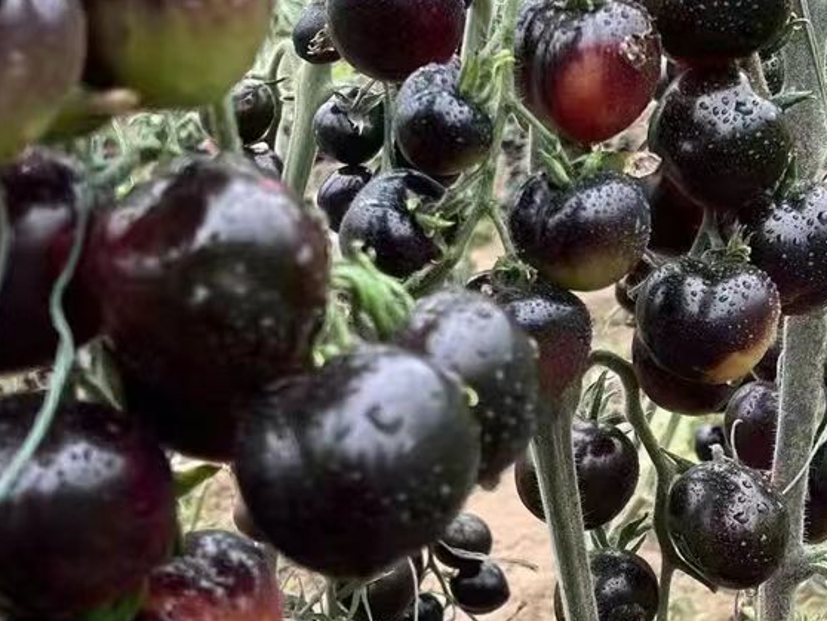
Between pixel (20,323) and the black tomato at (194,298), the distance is 1.2 inches.
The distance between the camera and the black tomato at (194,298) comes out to 12.5 inches.
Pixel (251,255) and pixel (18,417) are 1.8 inches apart.
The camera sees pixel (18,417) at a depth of 13.0 inches.
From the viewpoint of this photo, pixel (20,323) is 12.9 inches away.
